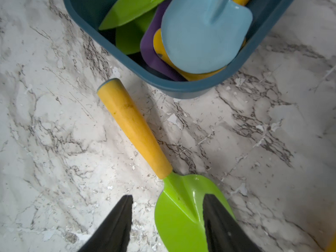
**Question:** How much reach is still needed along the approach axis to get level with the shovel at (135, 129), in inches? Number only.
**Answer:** 2.2

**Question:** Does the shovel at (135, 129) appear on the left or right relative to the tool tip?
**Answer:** left

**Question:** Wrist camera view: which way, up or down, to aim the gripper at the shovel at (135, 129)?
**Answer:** up

